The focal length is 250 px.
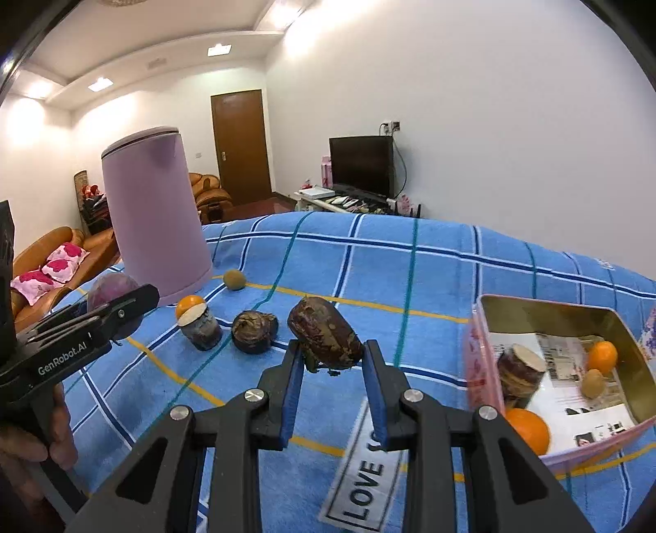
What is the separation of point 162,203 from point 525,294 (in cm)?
44.0

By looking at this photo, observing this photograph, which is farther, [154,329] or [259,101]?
[259,101]

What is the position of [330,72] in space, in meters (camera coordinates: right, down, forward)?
(-0.002, -2.041, 1.820)

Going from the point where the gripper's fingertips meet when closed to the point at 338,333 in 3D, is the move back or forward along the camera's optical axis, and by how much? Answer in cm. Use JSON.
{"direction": "back", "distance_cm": 2.6}

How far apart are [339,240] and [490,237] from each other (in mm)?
192

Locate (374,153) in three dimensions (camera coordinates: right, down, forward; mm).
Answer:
(309, -904, 1583)

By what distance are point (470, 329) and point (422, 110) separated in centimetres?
159.9

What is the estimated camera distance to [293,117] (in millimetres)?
2790

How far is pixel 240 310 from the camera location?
0.870ft

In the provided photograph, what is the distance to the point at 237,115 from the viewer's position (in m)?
3.360

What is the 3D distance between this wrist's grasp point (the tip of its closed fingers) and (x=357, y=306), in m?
0.137

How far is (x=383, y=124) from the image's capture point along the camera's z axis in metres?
1.529

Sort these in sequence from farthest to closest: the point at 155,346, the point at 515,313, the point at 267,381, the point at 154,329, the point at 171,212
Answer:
the point at 171,212
the point at 154,329
the point at 155,346
the point at 515,313
the point at 267,381

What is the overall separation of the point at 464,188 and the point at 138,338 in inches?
59.81

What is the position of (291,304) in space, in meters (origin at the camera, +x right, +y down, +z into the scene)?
(-0.043, 0.024, 0.275)

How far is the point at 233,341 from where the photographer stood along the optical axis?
0.700 ft

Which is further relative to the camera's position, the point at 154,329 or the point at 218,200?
the point at 218,200

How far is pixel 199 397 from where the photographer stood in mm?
166

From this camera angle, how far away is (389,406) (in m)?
0.073

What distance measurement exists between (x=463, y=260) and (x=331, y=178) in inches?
87.64

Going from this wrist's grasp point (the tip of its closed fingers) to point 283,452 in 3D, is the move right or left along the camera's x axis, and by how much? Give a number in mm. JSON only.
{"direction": "left", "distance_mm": 31}

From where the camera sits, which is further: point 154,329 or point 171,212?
point 171,212

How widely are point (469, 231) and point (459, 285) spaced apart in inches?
2.97

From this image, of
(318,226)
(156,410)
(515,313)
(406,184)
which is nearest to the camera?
(156,410)

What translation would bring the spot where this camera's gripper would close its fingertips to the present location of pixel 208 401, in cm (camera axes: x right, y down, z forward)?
(-9.6, 5.5, 3.4)

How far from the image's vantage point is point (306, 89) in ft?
7.475

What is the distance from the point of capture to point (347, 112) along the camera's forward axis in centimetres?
186.9
